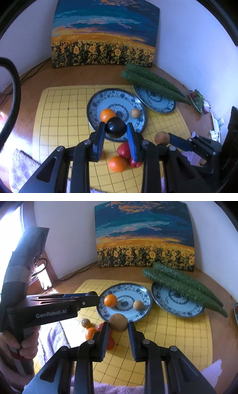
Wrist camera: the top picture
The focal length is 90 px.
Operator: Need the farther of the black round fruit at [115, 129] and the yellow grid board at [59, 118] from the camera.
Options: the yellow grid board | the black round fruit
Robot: the yellow grid board
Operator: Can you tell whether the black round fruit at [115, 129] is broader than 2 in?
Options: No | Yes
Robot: No
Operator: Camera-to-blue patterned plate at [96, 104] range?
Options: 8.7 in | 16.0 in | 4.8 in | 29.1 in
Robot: 8.7 in
